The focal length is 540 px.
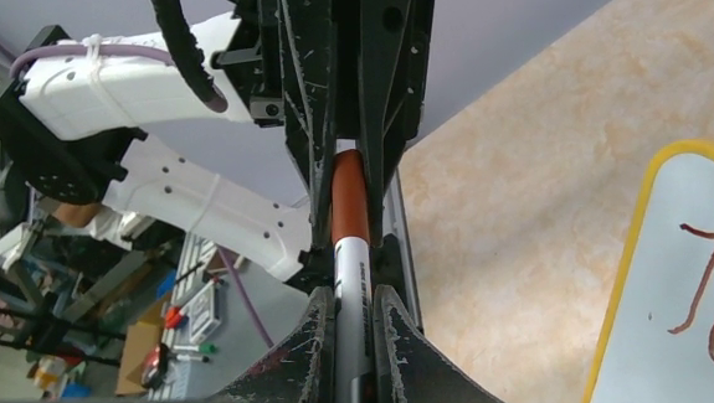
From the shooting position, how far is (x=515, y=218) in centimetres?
58.1

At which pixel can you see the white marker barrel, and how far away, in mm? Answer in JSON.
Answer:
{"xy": [350, 293], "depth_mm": 133}

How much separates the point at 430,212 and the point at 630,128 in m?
0.26

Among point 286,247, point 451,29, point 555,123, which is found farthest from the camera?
point 451,29

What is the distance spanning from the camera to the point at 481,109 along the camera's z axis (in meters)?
0.73

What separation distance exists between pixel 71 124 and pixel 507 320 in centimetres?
41.9

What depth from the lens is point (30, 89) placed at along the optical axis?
401mm

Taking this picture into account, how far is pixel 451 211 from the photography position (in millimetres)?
664

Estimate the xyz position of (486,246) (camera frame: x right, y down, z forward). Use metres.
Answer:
(0.144, 0.050, 0.592)

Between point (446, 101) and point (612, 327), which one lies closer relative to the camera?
point (612, 327)

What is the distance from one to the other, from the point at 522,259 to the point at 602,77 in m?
0.23

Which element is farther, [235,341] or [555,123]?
[235,341]

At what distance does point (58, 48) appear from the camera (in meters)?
0.41

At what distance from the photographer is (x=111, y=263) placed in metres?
3.35

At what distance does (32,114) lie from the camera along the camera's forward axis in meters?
0.42

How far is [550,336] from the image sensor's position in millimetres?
475

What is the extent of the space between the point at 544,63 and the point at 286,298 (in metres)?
0.49

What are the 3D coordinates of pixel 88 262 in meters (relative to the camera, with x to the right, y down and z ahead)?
(-1.682, 0.385, 3.399)
